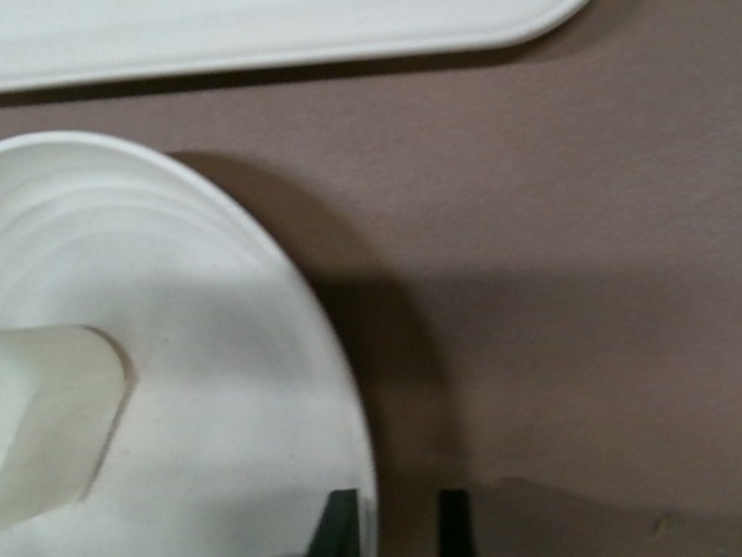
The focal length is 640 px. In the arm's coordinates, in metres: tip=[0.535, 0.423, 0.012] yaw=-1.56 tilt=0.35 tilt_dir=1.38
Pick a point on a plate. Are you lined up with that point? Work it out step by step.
Plate: at (51, 226)
Spot straight below the gripper: (416, 507)
Error right in the picture ≈ -0.118 m
Error up in the picture ≈ 0.081 m
Picture right, in the arm's axes = (cos(yaw), sin(yaw)) = (cos(-1.56), sin(-1.56)) = (0.011, -1.000)
Picture up, in the arm's axes = (-sin(yaw), cos(yaw)) = (1.000, 0.011)
Move = error right × picture right + error up × picture up = -0.118 × (0.011, -1.000) + 0.081 × (1.000, 0.011) = (0.080, 0.119) m
Goal = tip + move = (0.535, 0.423) + (0.080, 0.119) = (0.615, 0.542) m
Length of the move = √(0.080² + 0.119²) = 0.143 m
Lined up (within 0.02 m)? 0.143 ≥ 0.02, so no
